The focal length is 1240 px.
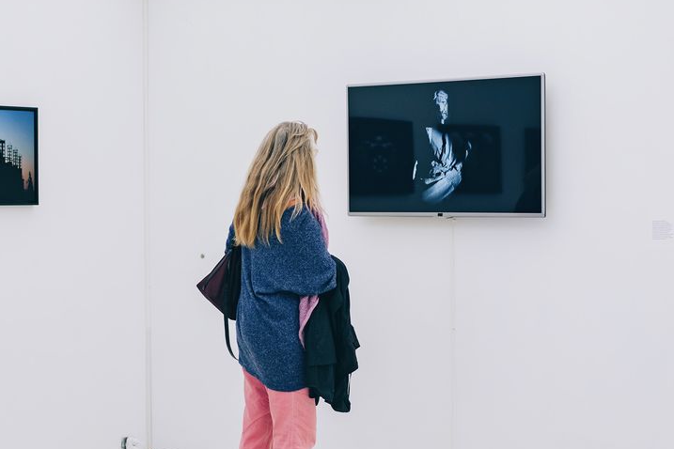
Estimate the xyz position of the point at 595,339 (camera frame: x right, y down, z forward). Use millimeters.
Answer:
(1066, 476, 5195)

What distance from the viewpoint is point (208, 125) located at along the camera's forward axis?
6300mm

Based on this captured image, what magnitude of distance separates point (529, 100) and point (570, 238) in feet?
1.98

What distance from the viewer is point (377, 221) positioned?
5775 mm

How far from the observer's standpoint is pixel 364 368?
19.0 ft

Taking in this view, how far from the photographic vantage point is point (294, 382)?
180 inches

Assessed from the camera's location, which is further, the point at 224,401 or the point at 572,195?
the point at 224,401

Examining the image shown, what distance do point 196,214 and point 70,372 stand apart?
1.02 metres

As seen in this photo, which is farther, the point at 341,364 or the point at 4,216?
the point at 4,216

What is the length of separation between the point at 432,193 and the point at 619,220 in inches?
32.3

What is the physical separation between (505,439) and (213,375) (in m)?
1.63

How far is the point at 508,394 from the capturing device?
5.42m

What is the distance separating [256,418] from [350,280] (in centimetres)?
127

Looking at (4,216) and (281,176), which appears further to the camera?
(4,216)

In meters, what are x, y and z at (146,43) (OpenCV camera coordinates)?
(-1.01, -0.95, 6.51)

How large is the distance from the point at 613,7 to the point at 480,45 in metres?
0.61

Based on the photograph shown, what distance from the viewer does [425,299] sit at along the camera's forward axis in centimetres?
563

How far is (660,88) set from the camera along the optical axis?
504 cm

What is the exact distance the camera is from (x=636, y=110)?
509 centimetres

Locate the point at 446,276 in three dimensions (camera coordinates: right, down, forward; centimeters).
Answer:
(49, 23, 557)

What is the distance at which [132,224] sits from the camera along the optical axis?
21.2 feet
